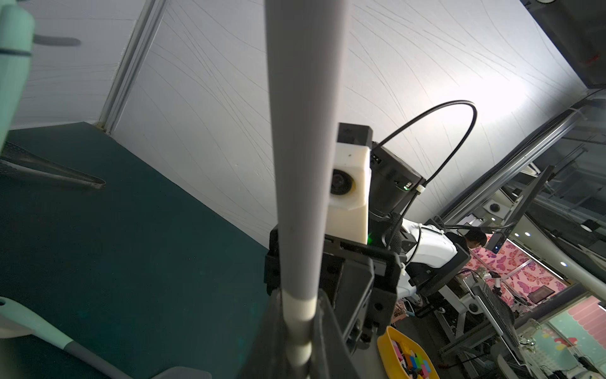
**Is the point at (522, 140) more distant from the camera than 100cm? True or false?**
False.

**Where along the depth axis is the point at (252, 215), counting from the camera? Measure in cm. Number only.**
73.8

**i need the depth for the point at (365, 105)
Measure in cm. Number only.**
60.2

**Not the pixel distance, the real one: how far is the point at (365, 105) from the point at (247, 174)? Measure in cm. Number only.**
41.0

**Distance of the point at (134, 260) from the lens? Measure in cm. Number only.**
42.9

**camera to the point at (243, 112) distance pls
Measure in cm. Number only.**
63.2

